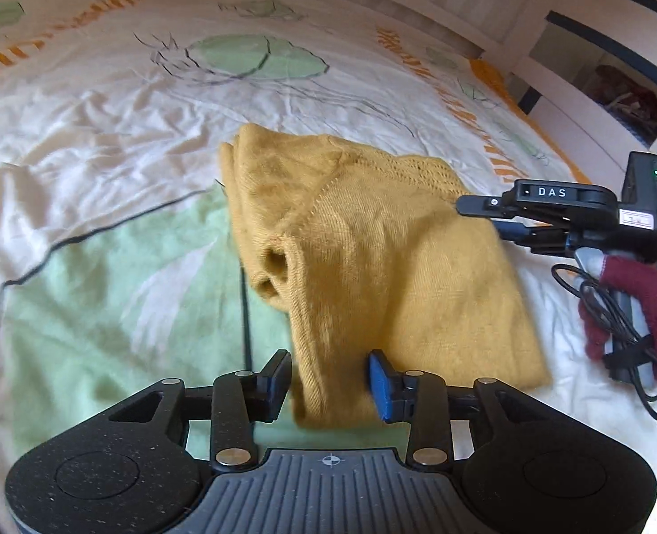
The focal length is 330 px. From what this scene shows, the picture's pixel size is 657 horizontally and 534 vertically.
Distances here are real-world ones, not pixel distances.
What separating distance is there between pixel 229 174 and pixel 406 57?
0.898 meters

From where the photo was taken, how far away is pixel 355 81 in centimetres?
49.1

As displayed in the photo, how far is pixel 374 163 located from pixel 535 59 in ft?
4.760

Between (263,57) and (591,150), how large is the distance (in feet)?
3.293

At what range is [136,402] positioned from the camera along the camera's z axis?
0.078 metres

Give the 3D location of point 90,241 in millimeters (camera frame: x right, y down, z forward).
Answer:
(-134, -16, 153)

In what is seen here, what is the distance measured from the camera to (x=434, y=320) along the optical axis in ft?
0.588

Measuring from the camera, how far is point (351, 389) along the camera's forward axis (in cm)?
13.7

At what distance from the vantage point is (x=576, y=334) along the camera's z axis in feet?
0.859

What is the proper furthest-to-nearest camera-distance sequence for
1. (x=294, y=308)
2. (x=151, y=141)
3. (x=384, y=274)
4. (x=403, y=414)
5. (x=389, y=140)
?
(x=389, y=140) > (x=151, y=141) > (x=384, y=274) > (x=294, y=308) > (x=403, y=414)

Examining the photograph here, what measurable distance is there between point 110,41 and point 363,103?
1.409 ft

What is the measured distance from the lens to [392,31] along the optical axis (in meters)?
1.029

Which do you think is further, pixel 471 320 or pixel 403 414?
pixel 471 320

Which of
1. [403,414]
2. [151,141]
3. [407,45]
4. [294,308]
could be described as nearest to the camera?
[403,414]

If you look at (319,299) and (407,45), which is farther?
(407,45)

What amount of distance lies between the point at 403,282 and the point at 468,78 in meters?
1.130

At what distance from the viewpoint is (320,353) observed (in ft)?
0.430

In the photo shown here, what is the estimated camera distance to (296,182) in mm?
205

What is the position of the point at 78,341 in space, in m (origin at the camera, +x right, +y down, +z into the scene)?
(-0.113, 0.032, 0.117)

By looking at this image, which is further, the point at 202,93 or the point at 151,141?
the point at 202,93

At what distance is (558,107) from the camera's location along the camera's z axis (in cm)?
89.7

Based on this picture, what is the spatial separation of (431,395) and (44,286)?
7.20 inches

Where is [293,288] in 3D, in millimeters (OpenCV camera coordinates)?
(-14, 9, 138)
